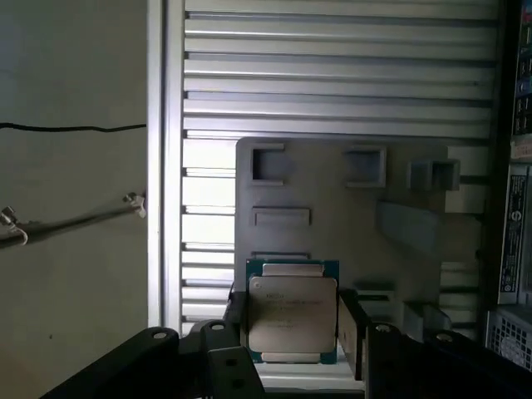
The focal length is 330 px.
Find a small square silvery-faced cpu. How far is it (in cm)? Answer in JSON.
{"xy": [293, 303], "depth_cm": 15.6}
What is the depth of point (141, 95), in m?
1.159
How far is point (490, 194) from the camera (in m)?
0.333
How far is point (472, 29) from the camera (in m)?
0.329
